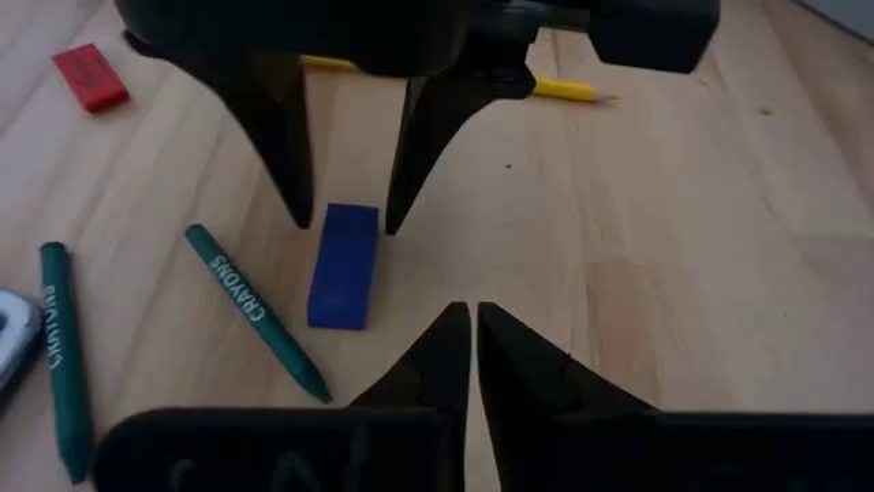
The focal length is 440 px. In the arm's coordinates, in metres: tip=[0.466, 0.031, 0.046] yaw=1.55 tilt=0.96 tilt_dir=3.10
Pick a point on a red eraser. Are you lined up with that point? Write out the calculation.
Red eraser: at (83, 66)
Spot straight below the gripper: (467, 389)
Offset right in the image ~ -0.182 m
Offset up in the image ~ 0.147 m
Image right, in the arm's axes = (cos(yaw), sin(yaw)) = (cos(1.55), sin(1.55)) = (0.021, 1.000)
Image up, in the arm's axes = (-sin(yaw), cos(yaw)) = (-1.000, 0.021)
Move = offset right * image right + offset up * image up = -0.182 * (0.021, 1.000) + 0.147 * (-1.000, 0.021) = (-0.151, -0.179) m
New position = tip + move = (0.466, 0.031) + (-0.151, -0.179) = (0.315, -0.148) m
Distance to move = sqrt((-0.151)**2 + (-0.179)**2) = 0.234 m
Lined up (within 0.02 m)? 0.234 >= 0.02, so no
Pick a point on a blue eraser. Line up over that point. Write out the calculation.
Blue eraser: at (337, 302)
Spot straight below the gripper: (467, 389)
Offset right in the image ~ -0.046 m
Offset up in the image ~ 0.027 m
Image right, in the arm's axes = (cos(yaw), sin(yaw)) = (cos(1.55), sin(1.55)) = (0.021, 1.000)
Image up, in the arm's axes = (-sin(yaw), cos(yaw)) = (-1.000, 0.021)
Move = offset right * image right + offset up * image up = -0.046 * (0.021, 1.000) + 0.027 * (-1.000, 0.021) = (-0.028, -0.045) m
New position = tip + move = (0.466, 0.031) + (-0.028, -0.045) = (0.438, -0.014) m
Distance to move = sqrt((-0.028)**2 + (-0.045)**2) = 0.053 m
Lined up before moving (within 0.02 m)? 0.053 >= 0.02, so no
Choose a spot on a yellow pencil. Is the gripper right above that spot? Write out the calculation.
Yellow pencil: at (560, 89)
Spot straight below the gripper: (467, 389)
Offset right in the image ~ 0.051 m
Offset up in the image ~ 0.145 m
Image right, in the arm's axes = (cos(yaw), sin(yaw)) = (cos(1.55), sin(1.55)) = (0.021, 1.000)
Image up, in the arm's axes = (-sin(yaw), cos(yaw)) = (-1.000, 0.021)
Move = offset right * image right + offset up * image up = 0.051 * (0.021, 1.000) + 0.145 * (-1.000, 0.021) = (-0.144, 0.054) m
New position = tip + move = (0.466, 0.031) + (-0.144, 0.054) = (0.322, 0.085) m
Distance to move = sqrt((-0.144)**2 + 0.054**2) = 0.154 m
Lined up (within 0.02 m)? 0.154 >= 0.02, so no
